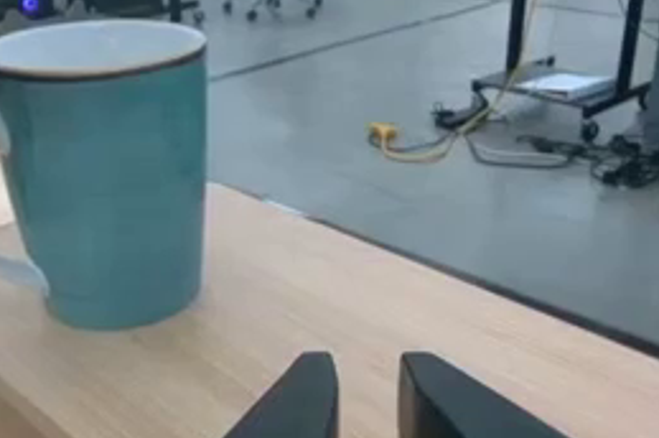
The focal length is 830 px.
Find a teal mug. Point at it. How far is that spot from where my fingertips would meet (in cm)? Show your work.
Where the fingertips would meet: pixel (365, 377), depth ≈ 10.9 cm
Teal mug: pixel (92, 120), depth ≈ 33.0 cm
Ahead = object depth - fingertip depth = 33.0 - 10.9 = 22.1 cm
Right of the fingertips ≈ -8.7 cm
Down from the fingertips ≈ -6.5 cm
Distance = √(ahead² + right² + down²) = √(22.1² + (-8.7)² + (-6.5)²) = 24.6 cm
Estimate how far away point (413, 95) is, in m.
3.50
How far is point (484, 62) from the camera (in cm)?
389.2
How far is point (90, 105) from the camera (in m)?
0.33
